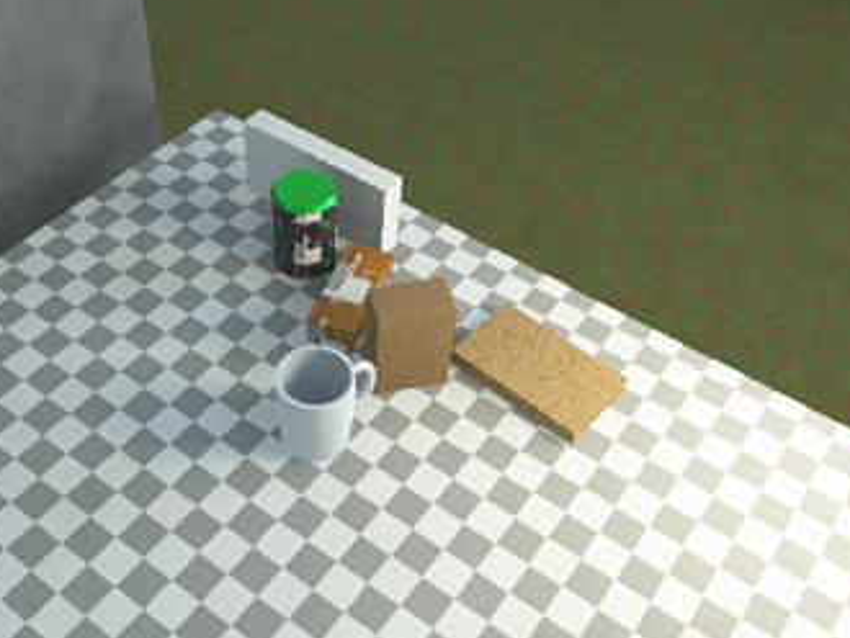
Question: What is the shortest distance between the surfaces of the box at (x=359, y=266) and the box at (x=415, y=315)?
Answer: 0.014m

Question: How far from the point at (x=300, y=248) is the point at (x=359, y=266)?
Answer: 0.070m

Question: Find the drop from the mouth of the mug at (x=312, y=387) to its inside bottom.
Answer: 0.088m

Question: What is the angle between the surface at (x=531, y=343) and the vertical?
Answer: 90°

